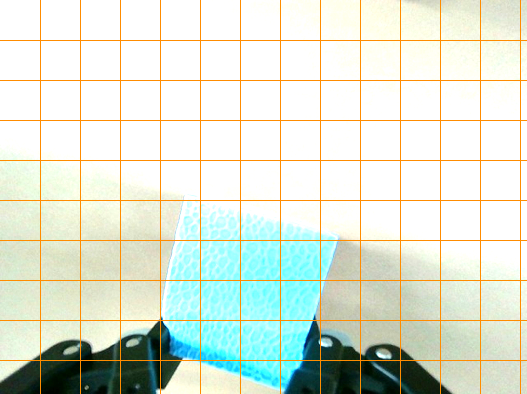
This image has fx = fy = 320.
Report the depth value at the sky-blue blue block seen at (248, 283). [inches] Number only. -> 4.6
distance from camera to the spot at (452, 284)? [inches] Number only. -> 8.1
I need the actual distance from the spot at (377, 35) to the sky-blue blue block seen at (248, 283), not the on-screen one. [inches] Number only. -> 6.7
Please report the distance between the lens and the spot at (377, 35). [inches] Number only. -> 7.6
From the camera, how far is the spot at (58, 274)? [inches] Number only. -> 8.3
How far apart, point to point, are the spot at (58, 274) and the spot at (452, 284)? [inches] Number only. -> 10.3
